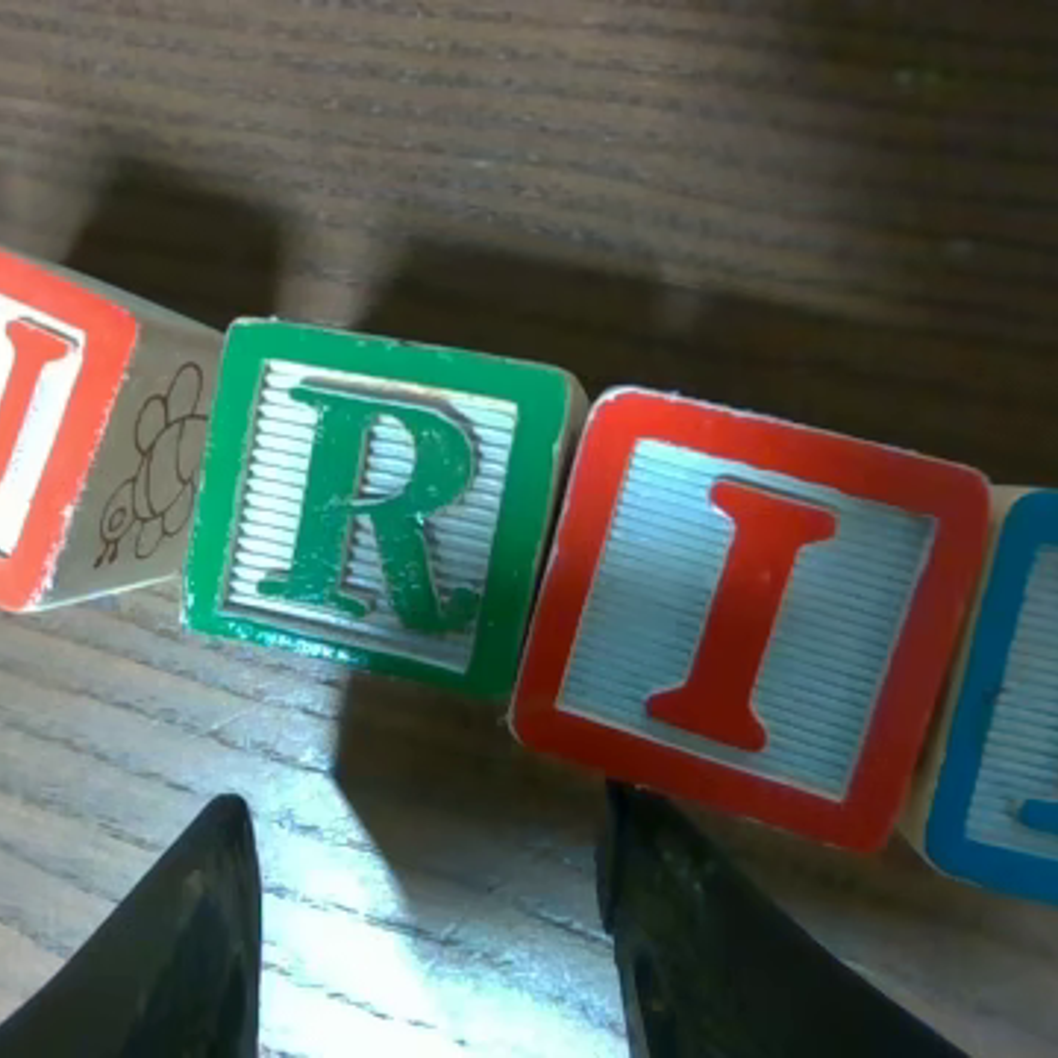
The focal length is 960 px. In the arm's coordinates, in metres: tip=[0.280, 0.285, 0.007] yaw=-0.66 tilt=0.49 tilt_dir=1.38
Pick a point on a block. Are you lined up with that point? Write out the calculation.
Block: pixel (389, 442)
Where the gripper would land: (440, 824)
Error right in the picture ≈ 0.002 m
Error up in the picture ≈ 0.041 m
Picture right, in the arm's axes = (cos(yaw), sin(yaw)) = (cos(-0.66), sin(-0.66)) = (0.790, -0.613)
Picture up, in the arm's axes = (-sin(yaw), cos(yaw)) = (0.613, 0.790)
Move = error right * picture right + error up * picture up = 0.002 * (0.790, -0.613) + 0.041 * (0.613, 0.790) = (0.027, 0.031) m
Goal = tip + move = (0.280, 0.285) + (0.027, 0.031) = (0.307, 0.316) m
Length of the move = sqrt(0.027^2 + 0.031^2) = 0.041 m
Lined up (within 0.02 m)? 0.041 >= 0.02, so no
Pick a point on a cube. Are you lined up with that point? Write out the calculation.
Cube: pixel (759, 583)
Where the gripper would land: (440, 824)
Error right in the picture ≈ 0.031 m
Error up in the picture ≈ 0.030 m
Picture right, in the arm's axes = (cos(yaw), sin(yaw)) = (cos(-0.66), sin(-0.66)) = (0.790, -0.613)
Picture up, in the arm's axes = (-sin(yaw), cos(yaw)) = (0.613, 0.790)
Move = error right * picture right + error up * picture up = 0.031 * (0.790, -0.613) + 0.030 * (0.613, 0.790) = (0.043, 0.005) m
Goal = tip + move = (0.280, 0.285) + (0.043, 0.005) = (0.323, 0.290) m
Length of the move = sqrt(0.043^2 + 0.005^2) = 0.043 m
Lined up (within 0.02 m)? 0.043 >= 0.02, so no
